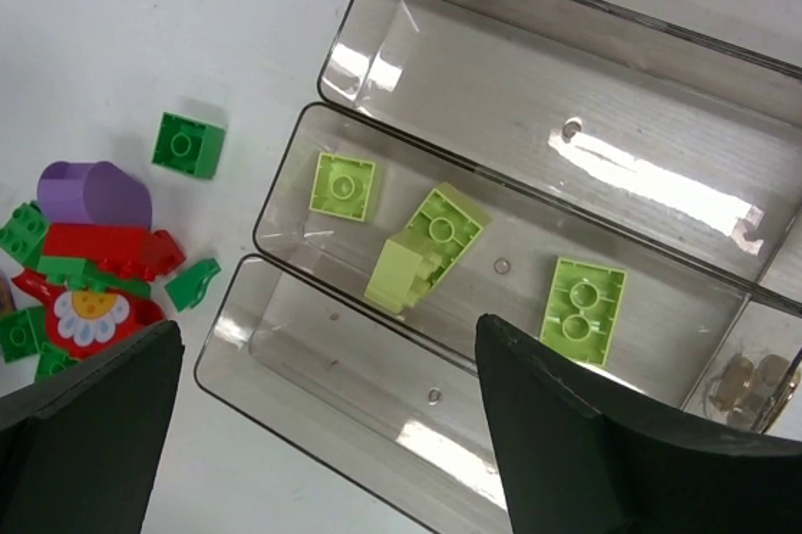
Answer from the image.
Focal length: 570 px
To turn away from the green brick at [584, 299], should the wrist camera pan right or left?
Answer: Left
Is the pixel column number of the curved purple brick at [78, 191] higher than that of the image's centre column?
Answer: No
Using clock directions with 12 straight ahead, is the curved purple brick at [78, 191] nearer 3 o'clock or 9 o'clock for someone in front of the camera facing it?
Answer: 3 o'clock
